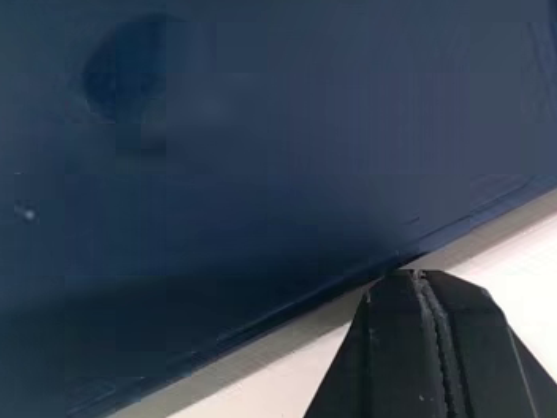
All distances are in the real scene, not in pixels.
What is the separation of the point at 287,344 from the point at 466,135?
0.041m

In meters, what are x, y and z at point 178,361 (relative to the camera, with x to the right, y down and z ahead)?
(-0.014, 0.021, 0.088)

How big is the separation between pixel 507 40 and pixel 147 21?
5.2cm

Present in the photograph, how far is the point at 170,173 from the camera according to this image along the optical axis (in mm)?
83

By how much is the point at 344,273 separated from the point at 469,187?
2.4 cm

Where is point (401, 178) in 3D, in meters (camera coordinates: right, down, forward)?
(0.018, -0.005, 0.090)

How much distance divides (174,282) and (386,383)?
0.114 feet

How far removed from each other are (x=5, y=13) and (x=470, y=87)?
0.061 metres

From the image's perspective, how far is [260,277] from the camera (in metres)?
0.087

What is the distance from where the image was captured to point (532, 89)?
0.311 ft

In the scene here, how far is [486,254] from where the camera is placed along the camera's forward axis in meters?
0.104

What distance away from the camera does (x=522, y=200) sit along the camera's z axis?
103 mm

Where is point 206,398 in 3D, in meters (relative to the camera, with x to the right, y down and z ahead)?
(-0.011, 0.028, 0.093)

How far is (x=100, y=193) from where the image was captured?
82 mm

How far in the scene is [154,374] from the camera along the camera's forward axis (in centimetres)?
8.7

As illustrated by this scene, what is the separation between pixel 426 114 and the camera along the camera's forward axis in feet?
0.296

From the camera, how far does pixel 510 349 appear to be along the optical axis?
0.221 ft
